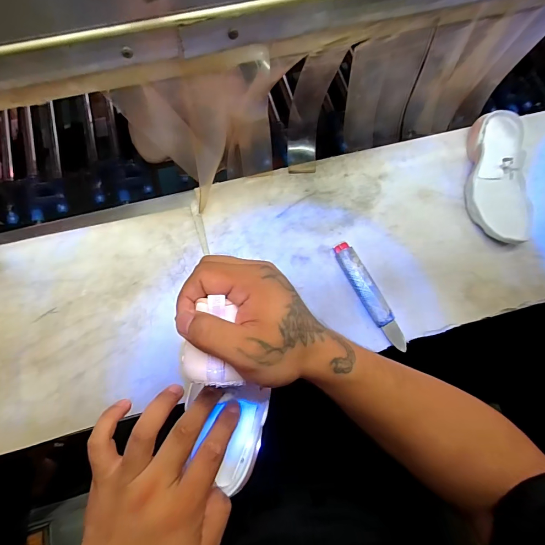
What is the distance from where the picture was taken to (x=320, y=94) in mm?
469

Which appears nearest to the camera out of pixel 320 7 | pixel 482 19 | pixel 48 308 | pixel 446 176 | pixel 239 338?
pixel 239 338

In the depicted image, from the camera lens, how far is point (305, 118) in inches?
20.03

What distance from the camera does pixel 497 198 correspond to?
511 millimetres

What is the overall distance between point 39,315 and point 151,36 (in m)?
0.365

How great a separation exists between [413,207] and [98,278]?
1.524 ft

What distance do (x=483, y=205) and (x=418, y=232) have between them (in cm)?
10.1

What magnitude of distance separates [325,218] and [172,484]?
0.379m

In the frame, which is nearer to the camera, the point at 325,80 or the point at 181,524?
the point at 181,524

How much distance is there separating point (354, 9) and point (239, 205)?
268 millimetres

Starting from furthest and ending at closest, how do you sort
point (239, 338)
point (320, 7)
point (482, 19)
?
point (482, 19)
point (320, 7)
point (239, 338)

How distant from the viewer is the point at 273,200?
0.520 meters

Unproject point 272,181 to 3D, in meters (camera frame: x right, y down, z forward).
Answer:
(0.000, -0.136, 0.527)

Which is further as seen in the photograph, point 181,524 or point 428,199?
point 428,199

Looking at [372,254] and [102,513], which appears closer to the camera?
[102,513]

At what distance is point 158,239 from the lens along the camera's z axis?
0.494 meters

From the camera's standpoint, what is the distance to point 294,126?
527 mm

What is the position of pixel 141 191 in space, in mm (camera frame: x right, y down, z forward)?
(-215, -133, 570)

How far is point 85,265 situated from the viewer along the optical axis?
0.472 meters

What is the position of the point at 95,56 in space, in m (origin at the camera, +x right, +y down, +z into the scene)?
(-0.163, -0.199, 0.318)

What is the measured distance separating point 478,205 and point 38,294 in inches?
24.63

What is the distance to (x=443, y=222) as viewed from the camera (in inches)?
20.06

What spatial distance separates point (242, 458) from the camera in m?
0.313
